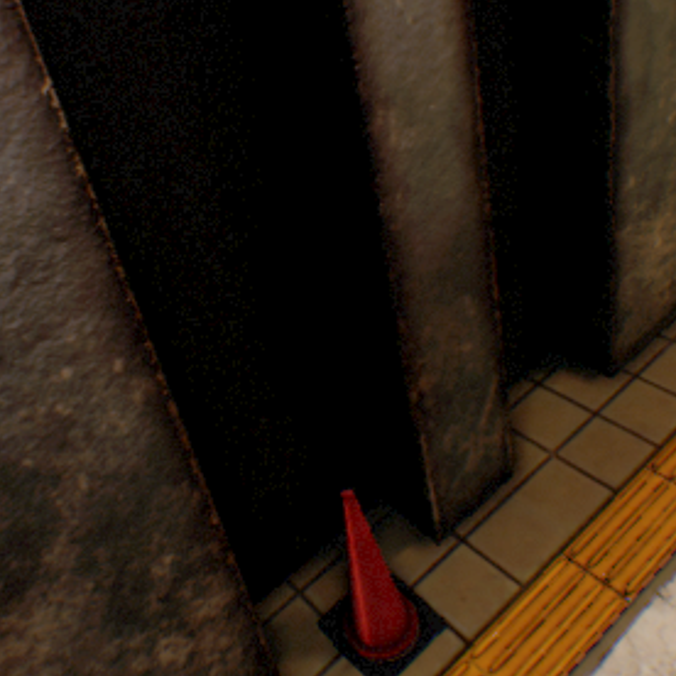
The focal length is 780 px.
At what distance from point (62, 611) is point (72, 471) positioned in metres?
0.49

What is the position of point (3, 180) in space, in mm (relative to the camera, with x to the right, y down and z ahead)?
(-794, -376, 1740)

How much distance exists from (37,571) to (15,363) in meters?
0.69

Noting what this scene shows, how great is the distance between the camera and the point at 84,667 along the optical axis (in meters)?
2.60

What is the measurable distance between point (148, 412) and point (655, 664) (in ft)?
7.20

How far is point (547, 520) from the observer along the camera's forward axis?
12.5 feet

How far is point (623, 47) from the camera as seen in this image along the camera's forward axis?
3.27 meters

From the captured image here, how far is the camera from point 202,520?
269cm

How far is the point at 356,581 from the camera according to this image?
10.7 feet

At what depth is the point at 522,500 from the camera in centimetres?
390

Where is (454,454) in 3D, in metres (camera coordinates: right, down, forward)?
(0.48, 0.47, 3.60)

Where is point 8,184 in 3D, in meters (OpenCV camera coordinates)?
(-0.79, -0.37, 1.75)

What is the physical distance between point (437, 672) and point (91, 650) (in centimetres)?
143

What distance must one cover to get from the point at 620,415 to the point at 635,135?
4.62ft

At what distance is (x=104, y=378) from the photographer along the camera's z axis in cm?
218

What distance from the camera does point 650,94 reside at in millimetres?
3553

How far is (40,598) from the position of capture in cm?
235

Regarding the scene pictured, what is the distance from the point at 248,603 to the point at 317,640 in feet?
2.02
